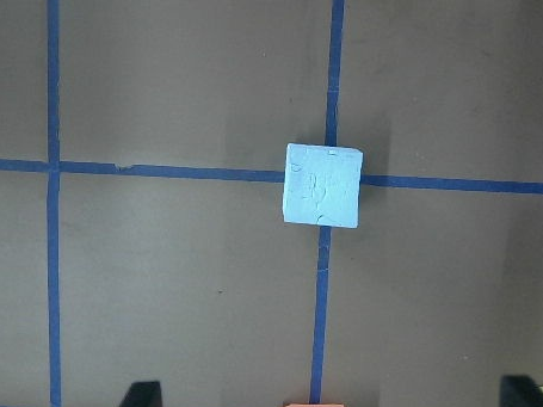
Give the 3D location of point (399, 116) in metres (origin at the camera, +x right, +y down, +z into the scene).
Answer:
(0.111, -0.076, 0.477)

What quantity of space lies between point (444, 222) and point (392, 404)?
17.9 centimetres

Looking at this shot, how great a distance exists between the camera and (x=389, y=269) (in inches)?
19.73

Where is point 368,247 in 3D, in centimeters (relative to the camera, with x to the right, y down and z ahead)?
(8.7, 4.0, 49.9)

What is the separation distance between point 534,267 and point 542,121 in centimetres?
13.2

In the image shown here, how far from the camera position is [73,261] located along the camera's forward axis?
510 mm

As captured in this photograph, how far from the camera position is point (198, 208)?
19.59 inches

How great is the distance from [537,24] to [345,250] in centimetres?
25.3

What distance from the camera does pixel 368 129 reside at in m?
0.481

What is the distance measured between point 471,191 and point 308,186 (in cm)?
15.8

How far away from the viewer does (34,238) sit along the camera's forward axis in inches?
19.96

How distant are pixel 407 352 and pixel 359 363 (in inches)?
1.78

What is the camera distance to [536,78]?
46.7 centimetres

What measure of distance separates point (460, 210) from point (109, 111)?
0.321m

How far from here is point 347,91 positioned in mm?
475

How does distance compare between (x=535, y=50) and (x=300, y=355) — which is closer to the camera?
(x=535, y=50)

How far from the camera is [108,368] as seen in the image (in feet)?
1.726

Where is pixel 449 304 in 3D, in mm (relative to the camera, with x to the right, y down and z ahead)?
(162, 93, 505)

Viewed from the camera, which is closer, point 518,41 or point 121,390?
point 518,41

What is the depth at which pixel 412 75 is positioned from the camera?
471 millimetres

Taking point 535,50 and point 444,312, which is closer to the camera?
point 535,50
